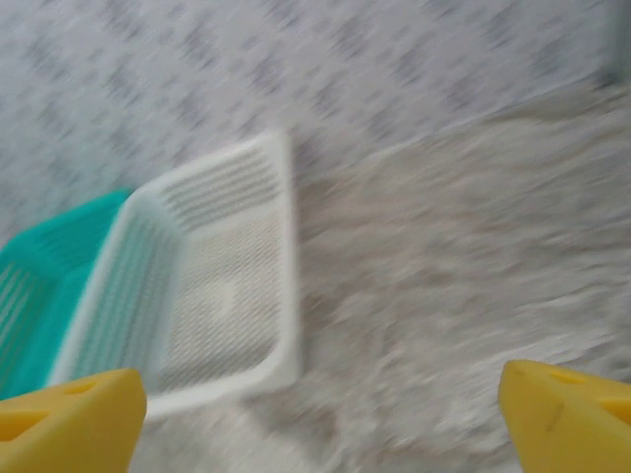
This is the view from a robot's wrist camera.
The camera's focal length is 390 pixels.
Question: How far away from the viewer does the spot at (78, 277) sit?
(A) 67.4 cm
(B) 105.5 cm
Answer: A

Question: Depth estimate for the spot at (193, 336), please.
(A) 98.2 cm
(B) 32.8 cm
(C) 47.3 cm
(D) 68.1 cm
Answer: C

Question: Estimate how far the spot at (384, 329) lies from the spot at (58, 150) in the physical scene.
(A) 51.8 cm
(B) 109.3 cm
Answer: A

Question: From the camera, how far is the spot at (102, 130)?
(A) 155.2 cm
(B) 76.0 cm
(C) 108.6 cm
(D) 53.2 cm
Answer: D

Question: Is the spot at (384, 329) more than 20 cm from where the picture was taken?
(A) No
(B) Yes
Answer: B

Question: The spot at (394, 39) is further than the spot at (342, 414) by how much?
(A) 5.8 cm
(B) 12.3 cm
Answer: B

